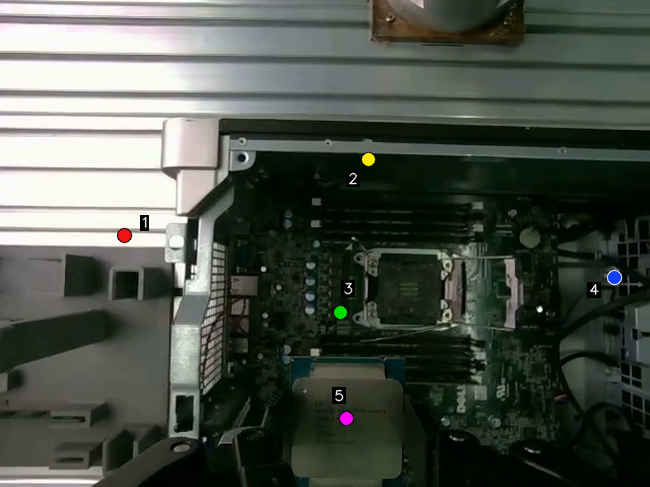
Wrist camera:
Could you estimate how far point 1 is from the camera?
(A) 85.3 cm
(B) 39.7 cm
(B) 39.7 cm

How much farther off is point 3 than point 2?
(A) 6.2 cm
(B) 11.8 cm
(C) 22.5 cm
(B) 11.8 cm

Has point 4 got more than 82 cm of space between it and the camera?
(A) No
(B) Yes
(A) No

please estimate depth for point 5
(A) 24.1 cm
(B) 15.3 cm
(B) 15.3 cm

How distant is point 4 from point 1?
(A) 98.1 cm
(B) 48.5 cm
(B) 48.5 cm

